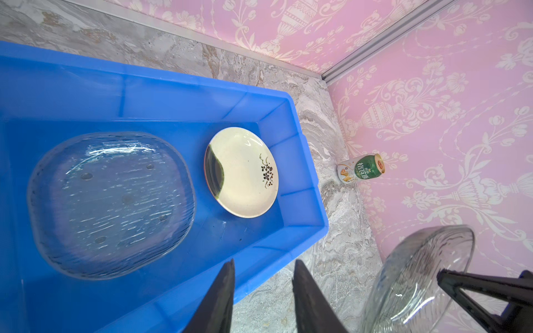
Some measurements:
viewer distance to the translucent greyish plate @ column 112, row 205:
209 mm
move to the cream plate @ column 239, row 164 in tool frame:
Left 41 mm; down 65 mm; forward 239 mm
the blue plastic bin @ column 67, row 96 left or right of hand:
Left
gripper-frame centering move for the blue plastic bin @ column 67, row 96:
Left 189 mm; up 61 mm
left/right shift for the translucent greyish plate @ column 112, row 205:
Left 169 mm
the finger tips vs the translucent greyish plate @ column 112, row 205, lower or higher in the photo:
Lower
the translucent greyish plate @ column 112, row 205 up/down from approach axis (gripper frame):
Down 45 mm
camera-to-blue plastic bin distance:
181 mm
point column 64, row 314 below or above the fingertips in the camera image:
Below
